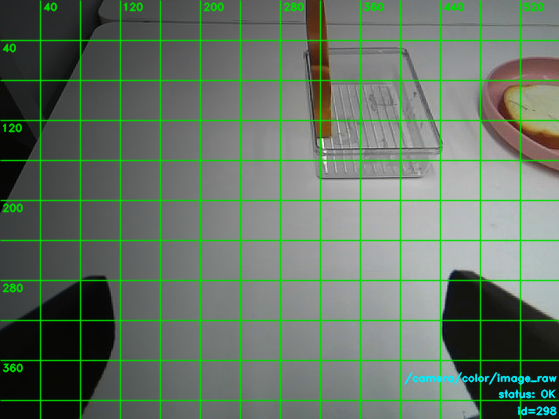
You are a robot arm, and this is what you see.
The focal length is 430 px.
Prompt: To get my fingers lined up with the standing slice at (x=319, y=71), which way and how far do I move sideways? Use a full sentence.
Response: The lateral offset of the standing slice at (x=319, y=71) from the gripper fingertips is 4.8 cm to the right.

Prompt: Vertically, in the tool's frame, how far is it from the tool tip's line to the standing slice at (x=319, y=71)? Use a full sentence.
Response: The up/down move of the end effector in its own frame that lines it up with the standing slice at (x=319, y=71) is 2.9 cm up.

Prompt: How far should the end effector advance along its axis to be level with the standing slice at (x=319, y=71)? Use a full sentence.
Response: Along where the gripper points, the separation between its tips and the standing slice at (x=319, y=71) is 36.1 cm.

